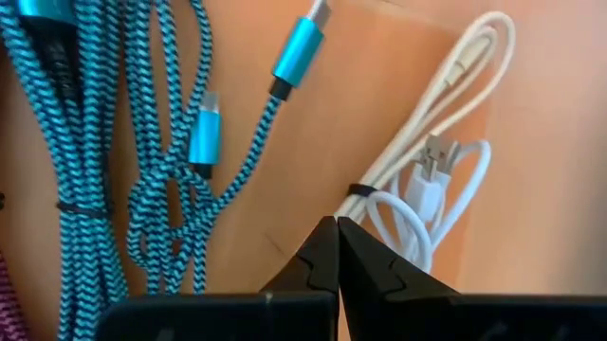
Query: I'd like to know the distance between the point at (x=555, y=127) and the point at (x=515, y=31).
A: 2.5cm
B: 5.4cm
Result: B: 5.4cm
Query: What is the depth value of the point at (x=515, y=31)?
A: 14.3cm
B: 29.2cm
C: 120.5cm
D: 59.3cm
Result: A: 14.3cm
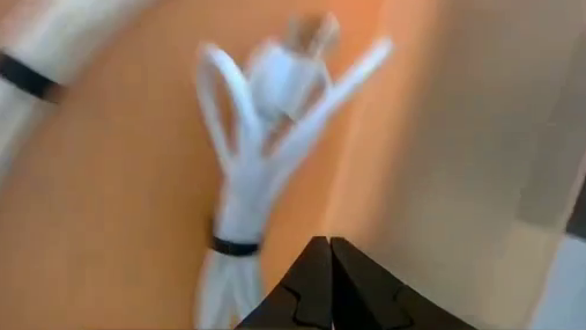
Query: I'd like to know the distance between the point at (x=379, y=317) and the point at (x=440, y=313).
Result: 1.1cm
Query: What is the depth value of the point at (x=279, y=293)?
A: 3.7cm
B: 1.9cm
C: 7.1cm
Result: C: 7.1cm
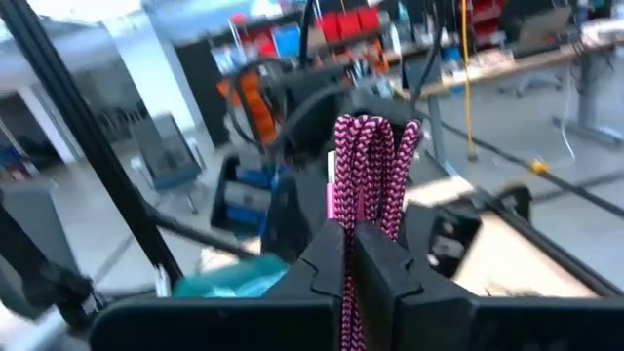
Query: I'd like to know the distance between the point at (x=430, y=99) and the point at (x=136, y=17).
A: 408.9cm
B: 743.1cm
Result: A: 408.9cm
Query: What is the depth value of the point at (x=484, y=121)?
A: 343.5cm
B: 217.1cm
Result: A: 343.5cm
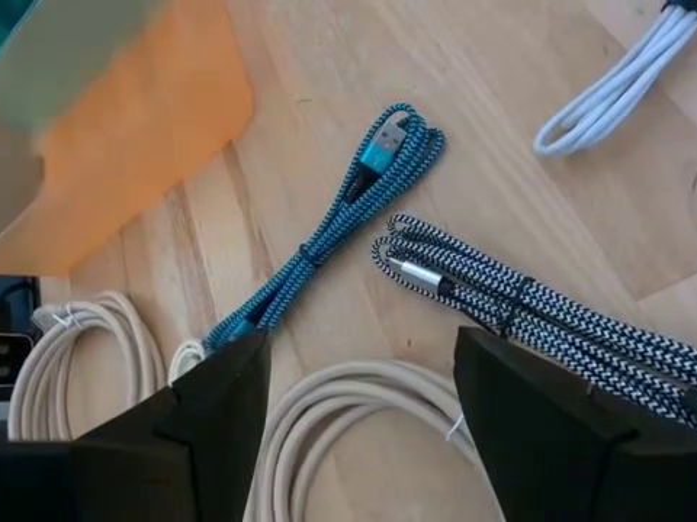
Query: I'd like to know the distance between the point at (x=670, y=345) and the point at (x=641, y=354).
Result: 0.9cm
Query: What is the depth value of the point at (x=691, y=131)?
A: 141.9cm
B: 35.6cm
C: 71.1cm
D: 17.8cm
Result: D: 17.8cm
